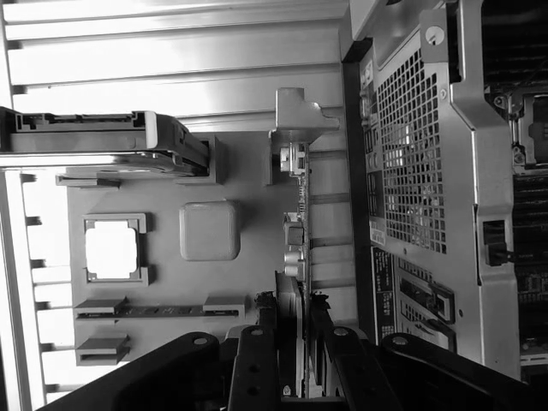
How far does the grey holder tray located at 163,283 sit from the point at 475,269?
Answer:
9.9 inches
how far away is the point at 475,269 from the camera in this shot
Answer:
5.8 inches
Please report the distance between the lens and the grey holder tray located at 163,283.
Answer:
12.1 inches
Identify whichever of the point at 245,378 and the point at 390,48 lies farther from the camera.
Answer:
the point at 390,48
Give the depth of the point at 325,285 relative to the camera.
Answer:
12.4 inches
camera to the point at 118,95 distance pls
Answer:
12.0 inches
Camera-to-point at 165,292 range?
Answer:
12.1 inches
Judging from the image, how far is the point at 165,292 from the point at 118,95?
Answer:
7.3 inches
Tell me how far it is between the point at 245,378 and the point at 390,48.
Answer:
9.4 inches
